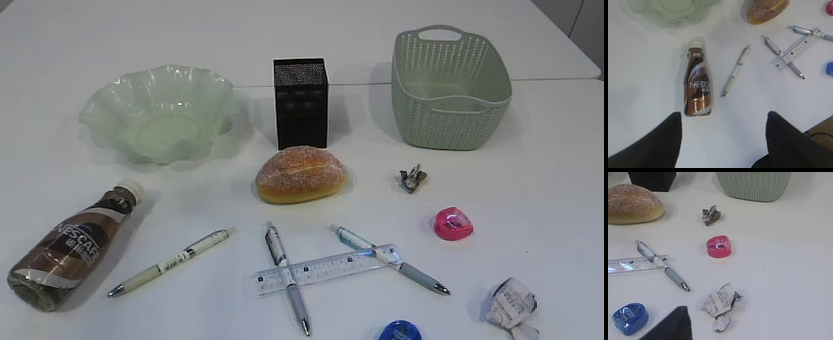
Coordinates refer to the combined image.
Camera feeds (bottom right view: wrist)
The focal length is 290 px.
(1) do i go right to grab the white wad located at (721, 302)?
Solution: no
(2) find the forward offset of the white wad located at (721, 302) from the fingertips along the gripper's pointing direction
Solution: Around 9.5 in forward.
